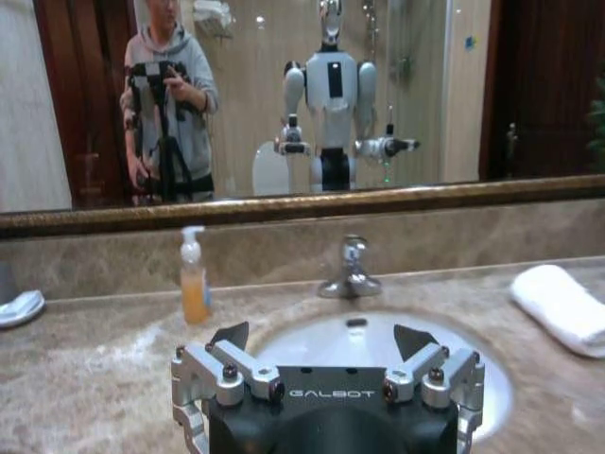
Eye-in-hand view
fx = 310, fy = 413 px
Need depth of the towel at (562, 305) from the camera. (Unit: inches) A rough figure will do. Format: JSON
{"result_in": 18}
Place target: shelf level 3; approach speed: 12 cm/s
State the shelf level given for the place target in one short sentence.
The place target is shelf level 3.
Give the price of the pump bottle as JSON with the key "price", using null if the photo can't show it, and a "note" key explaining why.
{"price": null, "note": "The photo can't show what the bottle costs."}
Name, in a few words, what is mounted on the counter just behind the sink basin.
A silver faucet
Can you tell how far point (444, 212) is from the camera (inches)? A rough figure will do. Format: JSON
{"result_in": 26}
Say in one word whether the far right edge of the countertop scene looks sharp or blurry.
Blurry
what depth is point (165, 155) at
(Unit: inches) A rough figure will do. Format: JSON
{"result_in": 43}
